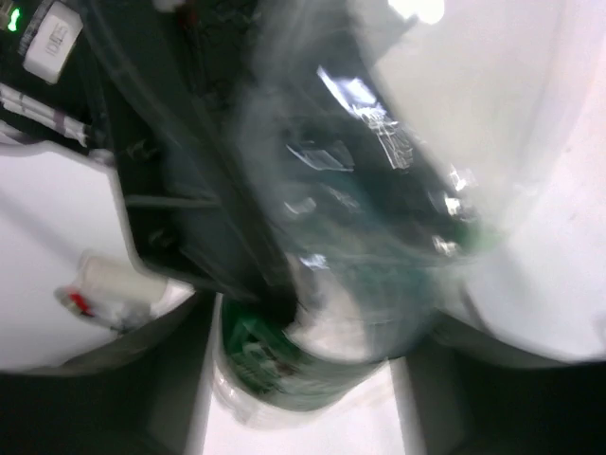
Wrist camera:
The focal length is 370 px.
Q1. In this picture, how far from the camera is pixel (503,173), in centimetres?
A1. Roughly 37.9 centimetres

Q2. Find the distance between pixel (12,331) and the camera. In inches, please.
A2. Roughly 35.8 inches

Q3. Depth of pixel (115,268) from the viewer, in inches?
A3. Roughly 29.6 inches

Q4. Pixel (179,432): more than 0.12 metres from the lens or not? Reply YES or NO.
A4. NO

